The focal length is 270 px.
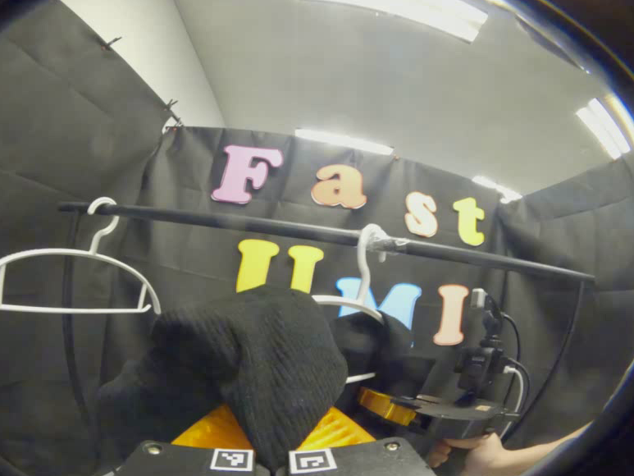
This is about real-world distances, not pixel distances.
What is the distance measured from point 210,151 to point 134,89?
2.061ft

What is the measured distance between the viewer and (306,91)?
2514mm

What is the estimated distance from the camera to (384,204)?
119.3cm

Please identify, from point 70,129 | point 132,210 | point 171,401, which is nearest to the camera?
point 171,401

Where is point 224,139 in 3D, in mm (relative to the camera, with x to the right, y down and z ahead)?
(-493, -640, 1305)

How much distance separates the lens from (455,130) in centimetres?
241.5

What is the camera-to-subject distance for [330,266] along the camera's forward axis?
1057 mm

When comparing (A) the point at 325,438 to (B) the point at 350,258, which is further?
(B) the point at 350,258

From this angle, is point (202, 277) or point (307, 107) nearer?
point (202, 277)

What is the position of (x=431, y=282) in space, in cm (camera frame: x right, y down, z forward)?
(50.9, 21.1, 106.4)

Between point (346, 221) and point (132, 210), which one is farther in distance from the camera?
point (346, 221)

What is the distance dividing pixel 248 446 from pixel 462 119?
312.0 cm

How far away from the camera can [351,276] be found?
41.58 inches

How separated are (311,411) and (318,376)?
18 mm

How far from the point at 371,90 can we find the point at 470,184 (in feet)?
5.64

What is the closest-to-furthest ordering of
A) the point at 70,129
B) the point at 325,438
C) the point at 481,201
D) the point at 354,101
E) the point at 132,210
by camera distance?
the point at 325,438 → the point at 132,210 → the point at 70,129 → the point at 481,201 → the point at 354,101

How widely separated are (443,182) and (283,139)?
89.6 cm

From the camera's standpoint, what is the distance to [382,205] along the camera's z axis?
119.1cm

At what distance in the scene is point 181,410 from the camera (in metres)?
0.10

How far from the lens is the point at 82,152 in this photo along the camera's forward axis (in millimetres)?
679

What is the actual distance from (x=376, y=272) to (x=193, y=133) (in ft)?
4.27

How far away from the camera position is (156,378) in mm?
98

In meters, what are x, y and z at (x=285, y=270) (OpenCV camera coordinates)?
(-0.123, 0.147, 1.034)
